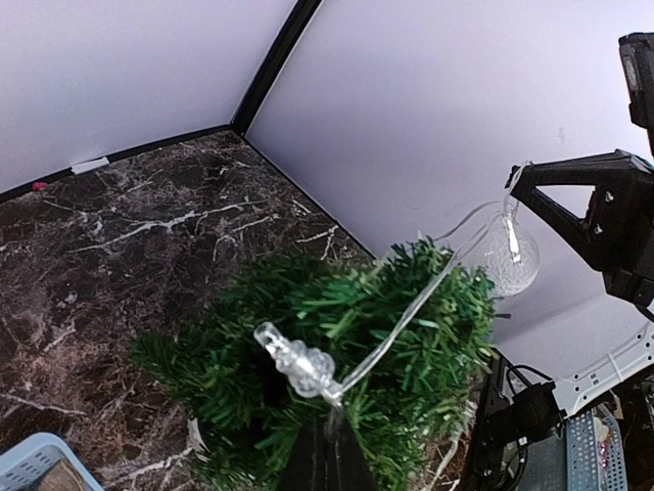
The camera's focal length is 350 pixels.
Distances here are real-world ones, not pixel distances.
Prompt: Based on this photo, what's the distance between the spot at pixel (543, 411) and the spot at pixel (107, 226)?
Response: 655 millimetres

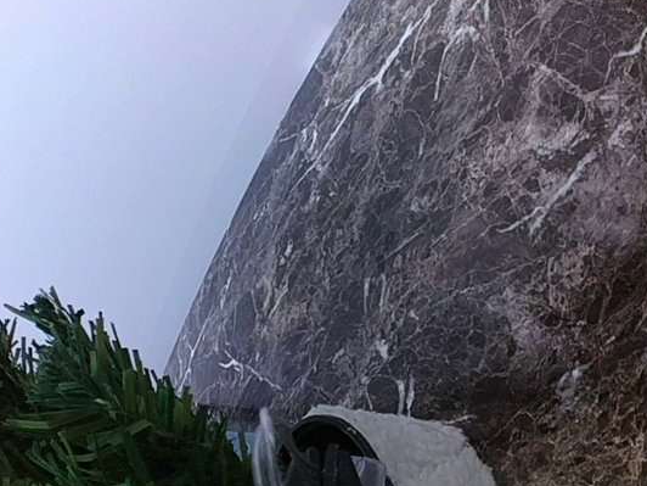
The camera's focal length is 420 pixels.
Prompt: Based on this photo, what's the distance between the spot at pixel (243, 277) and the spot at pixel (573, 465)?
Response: 392 millimetres

